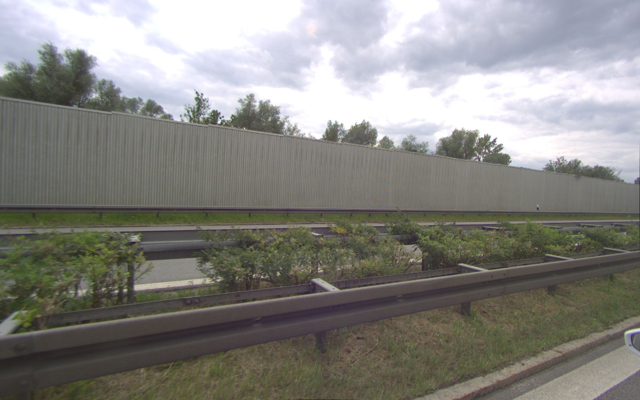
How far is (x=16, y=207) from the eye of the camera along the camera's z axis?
1135 centimetres

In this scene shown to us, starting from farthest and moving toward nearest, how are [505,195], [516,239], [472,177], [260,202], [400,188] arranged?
[505,195] > [472,177] > [400,188] > [260,202] > [516,239]

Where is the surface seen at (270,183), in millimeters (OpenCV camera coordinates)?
(-2864, -1017, 17979)

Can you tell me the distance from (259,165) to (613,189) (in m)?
48.7

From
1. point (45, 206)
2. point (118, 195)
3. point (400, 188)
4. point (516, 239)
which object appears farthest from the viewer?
point (400, 188)

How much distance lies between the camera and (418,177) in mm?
23718

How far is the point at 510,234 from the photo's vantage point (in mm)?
5657

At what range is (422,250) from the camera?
428cm

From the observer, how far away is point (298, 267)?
3075mm

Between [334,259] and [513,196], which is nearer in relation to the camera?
[334,259]

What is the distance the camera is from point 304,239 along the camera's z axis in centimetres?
357

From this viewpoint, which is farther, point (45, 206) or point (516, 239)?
point (45, 206)

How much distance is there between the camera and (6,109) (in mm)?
12495

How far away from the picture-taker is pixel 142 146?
583 inches

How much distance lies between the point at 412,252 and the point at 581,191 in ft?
147

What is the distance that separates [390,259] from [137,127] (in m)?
14.7

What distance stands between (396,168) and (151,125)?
1510cm

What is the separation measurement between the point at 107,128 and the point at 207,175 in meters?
4.50

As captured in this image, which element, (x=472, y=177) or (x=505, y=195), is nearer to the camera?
(x=472, y=177)

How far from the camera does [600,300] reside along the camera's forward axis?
4620 mm

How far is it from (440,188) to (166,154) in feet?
62.3

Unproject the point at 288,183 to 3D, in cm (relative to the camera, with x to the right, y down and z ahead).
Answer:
(-190, -100, 1852)

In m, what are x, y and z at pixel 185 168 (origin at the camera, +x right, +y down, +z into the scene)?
(-6.58, -1.57, 15.75)
